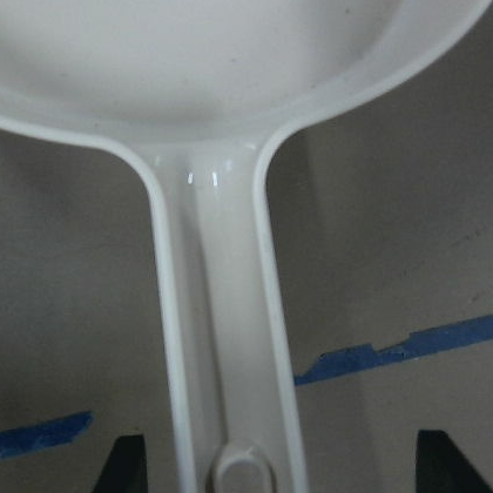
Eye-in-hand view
Operator: My fingers vs the handle @ (241,461): how far apart, left to right? Give it in cm. Roughly is fine.
Robot: 1 to the left
Operator: What's the camera depth reading for the handle @ (241,461)? Give it in cm. Roughly is fine.
Robot: 13
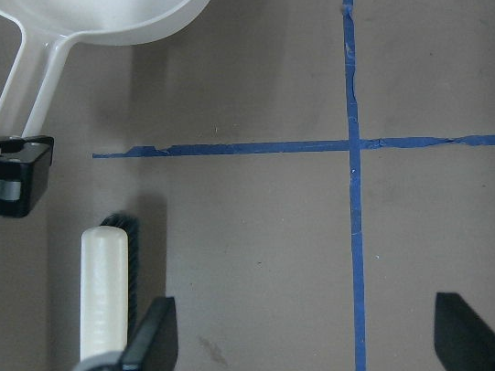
Operator: My fingers vs the handle @ (36,71): how far apart, left to right? Give it in cm. Roughly is fine.
Robot: 17 to the left
Operator: What's the camera depth reading for the handle @ (36,71)? Give it in cm. Roughly is fine.
Robot: 28
